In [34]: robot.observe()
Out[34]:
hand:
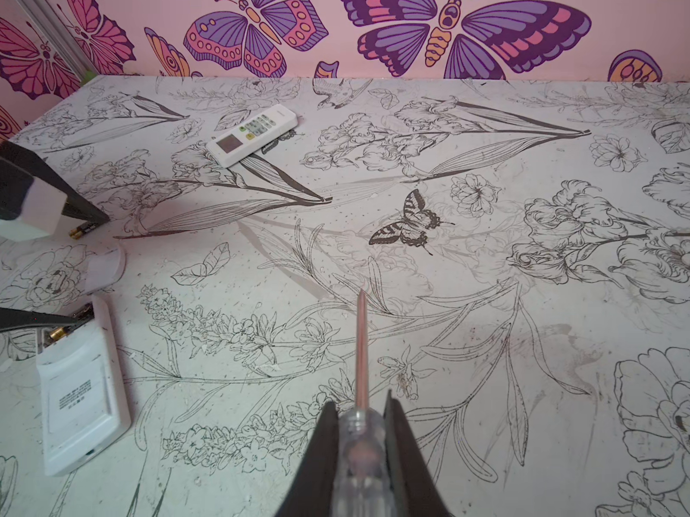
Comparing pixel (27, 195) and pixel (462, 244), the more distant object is pixel (462, 244).
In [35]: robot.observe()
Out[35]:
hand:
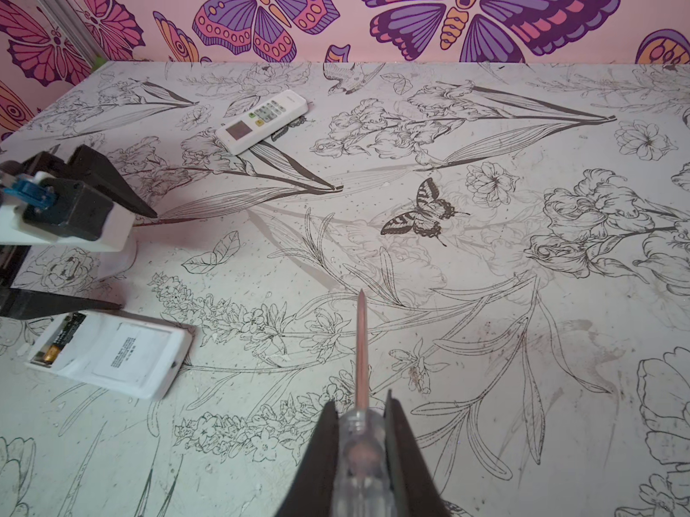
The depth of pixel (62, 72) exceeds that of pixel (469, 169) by 33.2 centimetres.
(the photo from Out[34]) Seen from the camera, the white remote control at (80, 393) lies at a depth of 26.0 centimetres.
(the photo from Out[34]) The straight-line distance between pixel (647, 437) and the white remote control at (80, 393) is 43.3 centimetres.
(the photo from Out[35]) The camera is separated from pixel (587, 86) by 36.7 centimetres.
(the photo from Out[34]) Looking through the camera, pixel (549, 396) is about 21.1 centimetres away.
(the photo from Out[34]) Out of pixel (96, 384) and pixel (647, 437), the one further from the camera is pixel (96, 384).
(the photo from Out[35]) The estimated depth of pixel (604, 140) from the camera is 31.4 centimetres.
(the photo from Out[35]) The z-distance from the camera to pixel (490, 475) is 18.8 centimetres.
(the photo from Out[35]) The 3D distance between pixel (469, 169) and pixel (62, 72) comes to 87.4 centimetres.
